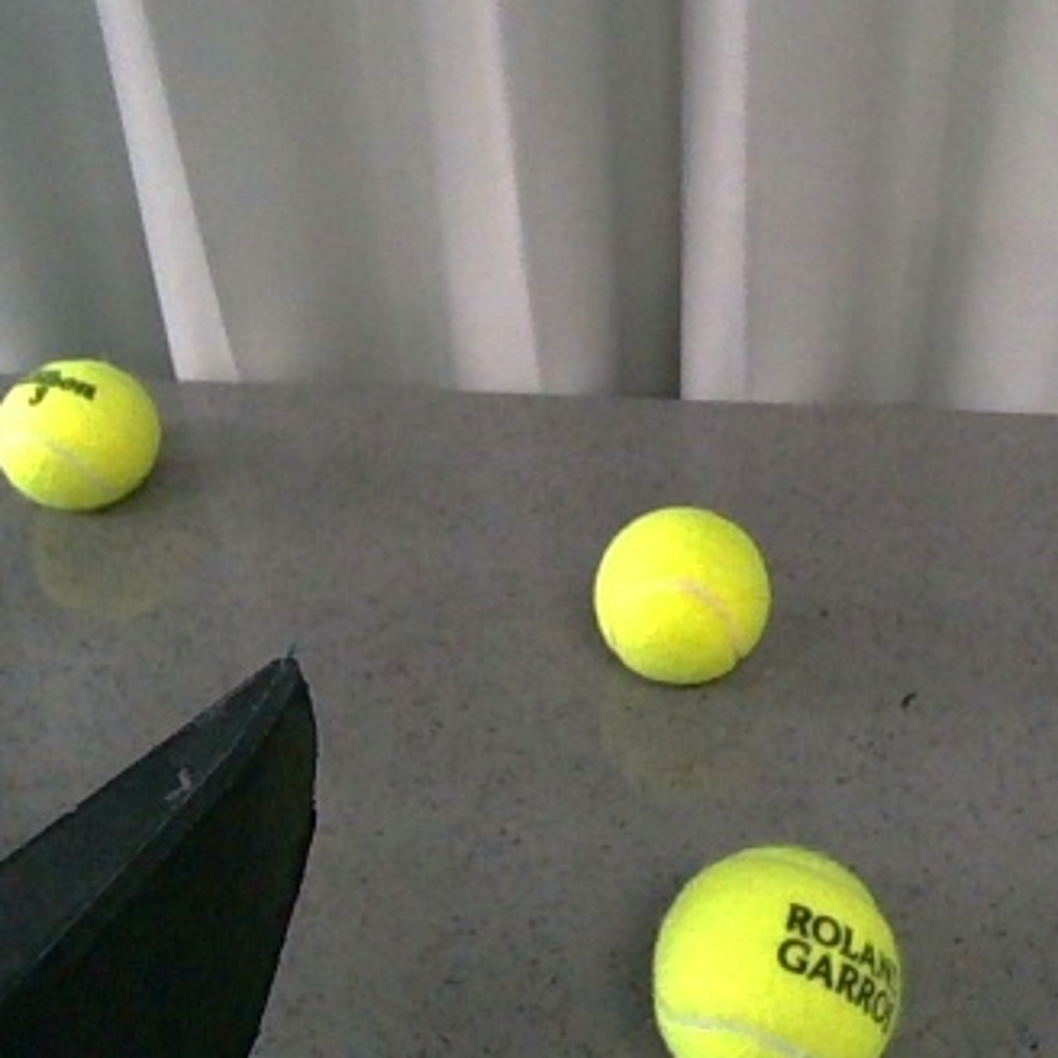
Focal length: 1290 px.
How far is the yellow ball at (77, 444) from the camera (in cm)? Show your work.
Actual size ≈ 6.6 cm
Endpoints: (77, 362), (77, 508)
Size in pixels = 508 − 362 = 146 px
Distance = focal length × actual size ÷ size in pixels = 1290 × 6.6 ÷ 146 = 58.3 cm
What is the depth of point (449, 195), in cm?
66.3
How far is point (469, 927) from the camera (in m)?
0.405
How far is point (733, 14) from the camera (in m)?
0.589
